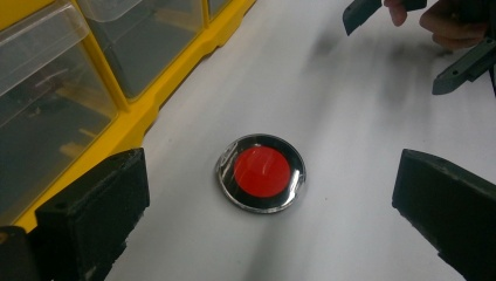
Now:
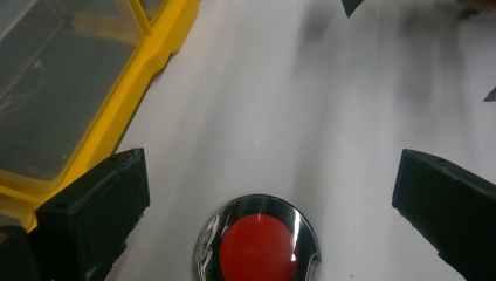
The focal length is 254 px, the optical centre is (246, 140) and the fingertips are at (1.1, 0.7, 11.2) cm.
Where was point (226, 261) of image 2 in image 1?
[239, 174]
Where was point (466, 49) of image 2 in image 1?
[437, 76]
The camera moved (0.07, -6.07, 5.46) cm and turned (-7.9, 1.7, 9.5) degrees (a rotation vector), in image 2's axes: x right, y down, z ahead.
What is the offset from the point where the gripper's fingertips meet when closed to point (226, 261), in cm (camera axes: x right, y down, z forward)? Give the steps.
Match in image 1: (239, 174)
Lens distortion: small
Corrected for the turn = (239, 174) rotated by (7.9, -1.7, -9.5) degrees = (234, 140)
Parallax in y = 140 - 261 = -121 px
Pixels from centre = 140 - 140 = 0 px
Depth = (focal length * move down - pixels from centre * move ahead) / parallax = (254 * (-6.07) - 0 * 5.46) / (-121) = (-1541.78 - 0) / (-121) = -1541.78 / (-121) = 12.7 cm
Right of the camera = (x - centre x) * depth / focal length = (226 - 246) * 12.7 / 254 = -1.0 cm
Down from the camera = (y - centre y) * depth / focal length = (261 - 140) * 12.7 / 254 = 6.0 cm
From the fingertips = (right, down, depth) - fingertips = (-1.0, 6.0, 12.7) - (1.1, 0.7, 11.2) = (-2.1, 5.3, 1.5) cm
Between the fingers? no
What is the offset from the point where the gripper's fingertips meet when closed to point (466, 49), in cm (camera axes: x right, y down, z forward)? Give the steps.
Match in image 1: (437, 76)
Lens distortion: small
Corrected for the turn = (437, 76) rotated by (7.9, -1.7, -9.5) degrees = (419, 7)
Parallax in x = 419 - 466 = -47 px
Pixels from centre = 419 - 246 = 173 px
Depth = (focal length * move right - pixels from centre * move ahead) / parallax = (254 * 0.07 - 173 * 5.46) / (-47) = (17.78 - 944.58) / (-47) = -926.8 / (-47) = 19.7 cm
Right of the camera = (x - centre x) * depth / focal length = (466 - 246) * 19.7 / 254 = 17.1 cm
Down from the camera = (y - centre y) * depth / focal length = (49 - 140) * 19.7 / 254 = -7.1 cm
From the fingertips = (right, down, depth) - fingertips = (17.1, -7.1, 19.7) - (1.1, 0.7, 11.2) = (16.0, -7.8, 8.5) cm
Between the fingers? no
